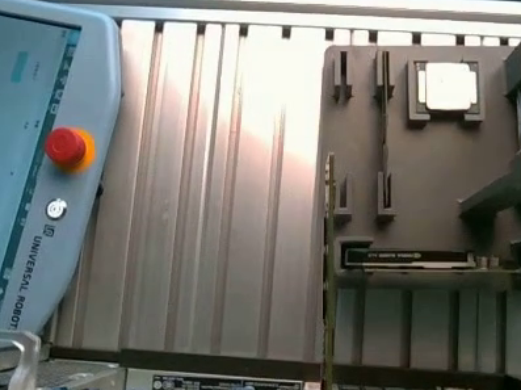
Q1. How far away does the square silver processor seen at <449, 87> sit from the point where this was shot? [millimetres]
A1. about 442 millimetres

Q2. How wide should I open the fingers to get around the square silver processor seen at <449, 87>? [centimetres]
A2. about 5 centimetres

